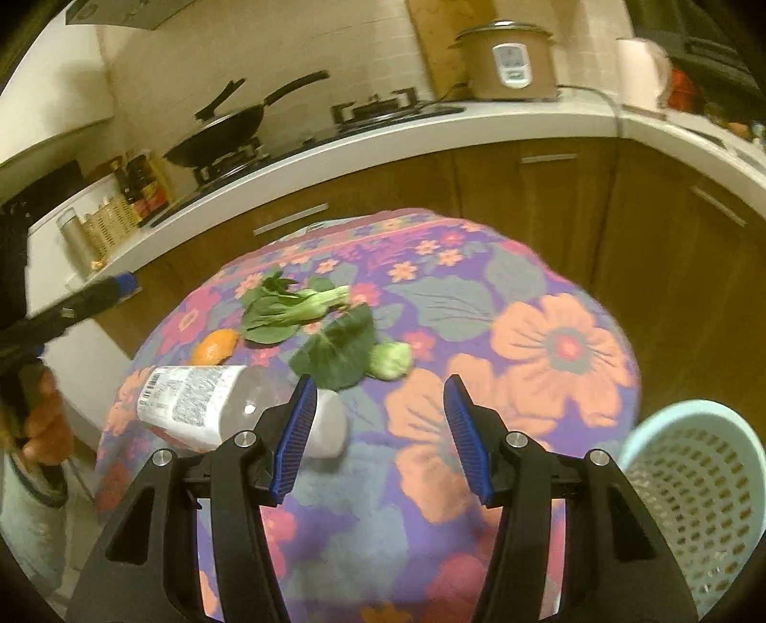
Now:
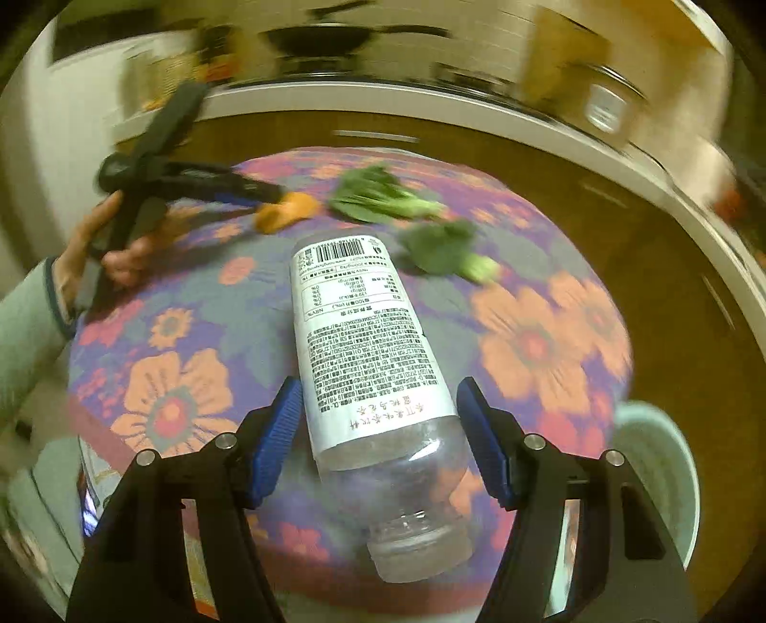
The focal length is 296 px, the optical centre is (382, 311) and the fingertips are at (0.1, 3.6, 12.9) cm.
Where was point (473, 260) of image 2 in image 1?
[379, 353]
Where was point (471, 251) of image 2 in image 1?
[378, 340]
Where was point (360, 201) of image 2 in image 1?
[266, 322]
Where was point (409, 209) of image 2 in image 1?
[313, 309]
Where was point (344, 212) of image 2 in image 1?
[254, 340]
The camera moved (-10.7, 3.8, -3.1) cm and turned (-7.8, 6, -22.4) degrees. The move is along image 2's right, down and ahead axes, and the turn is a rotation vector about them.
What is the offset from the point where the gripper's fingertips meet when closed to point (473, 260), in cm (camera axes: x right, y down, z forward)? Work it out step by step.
Same point in image 1: (379, 353)
Lens distortion: small
Corrected for the turn = (379, 353) rotated by (7.8, -6, 22.4) degrees = (341, 303)
Shift in x = 341 - 473 = -132 px
Pixels from centre = 341 - 382 = -41 px
Depth = (focal length · move right - pixels from centre · move ahead) / shift = (296 · (-10.7) - (-41) · (-3.1)) / (-132) = (-3167.2 - 127.1) / (-132) = -3294.3 / (-132) = 25.0 cm
Right of the camera ≈ 8.0 cm
Down from the camera ≈ -4.5 cm
From the fingertips = (right, down, depth) - fingertips = (8.0, -4.5, 25.0) - (0.1, 3.6, 12.9) = (7.9, -8.1, 12.1) cm
Between the fingers? no
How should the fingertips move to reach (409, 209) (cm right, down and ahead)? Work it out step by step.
Same point in image 1: (313, 309)
Lens distortion: small
Corrected for the turn = (313, 309) rotated by (7.8, -6, 22.4) degrees = (293, 235)
Shift in x = 293 - 409 = -116 px
Pixels from centre = 293 - 382 = -89 px
Depth = (focal length · move right - pixels from centre · move ahead) / shift = (296 · (-10.7) - (-89) · (-3.1)) / (-116) = (-3167.2 - 275.9) / (-116) = -3443.1 / (-116) = 29.7 cm
Right of the camera ≈ 2.8 cm
Down from the camera ≈ -10.8 cm
From the fingertips = (right, down, depth) - fingertips = (2.8, -10.8, 29.7) - (0.1, 3.6, 12.9) = (2.7, -14.4, 16.8) cm
Between the fingers? no
